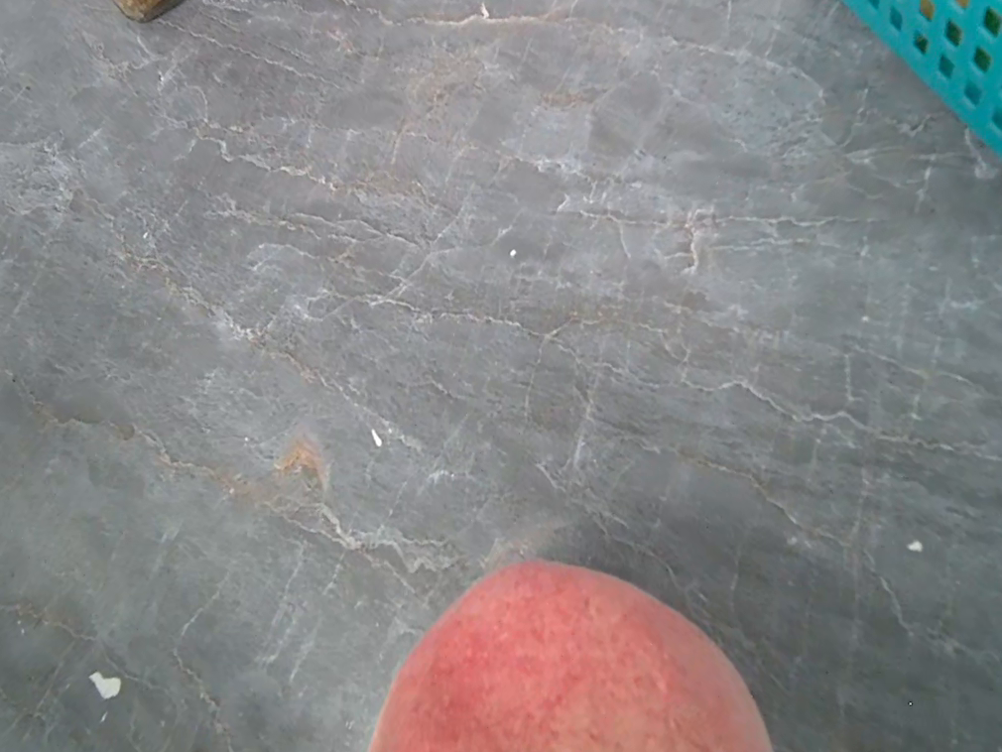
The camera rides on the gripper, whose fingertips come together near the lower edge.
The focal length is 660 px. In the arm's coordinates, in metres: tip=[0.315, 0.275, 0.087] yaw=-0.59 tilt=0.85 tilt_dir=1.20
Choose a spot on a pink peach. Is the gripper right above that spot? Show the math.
Pink peach: pixel (570, 748)
Going straight down, the gripper lands at: (538, 708)
Error right in the picture ≈ 0.006 m
Error up in the picture ≈ -0.005 m
Picture right, in the arm's axes = (cos(yaw), sin(yaw)) = (cos(-0.59), sin(-0.59)) = (0.831, -0.556)
Picture up, in the arm's axes = (-sin(yaw), cos(yaw)) = (0.556, 0.831)
Move = error right × picture right + error up × picture up = 0.006 × (0.831, -0.556) + (-0.005) × (0.556, 0.831) = (0.002, -0.007) m
New position = tip + move = (0.315, 0.275) + (0.002, -0.007) = (0.317, 0.268) m
Distance to move = √(0.002² + (-0.007)²) = 0.007 m
Lined up (within 0.02 m)? 0.007 < 0.02, so yes
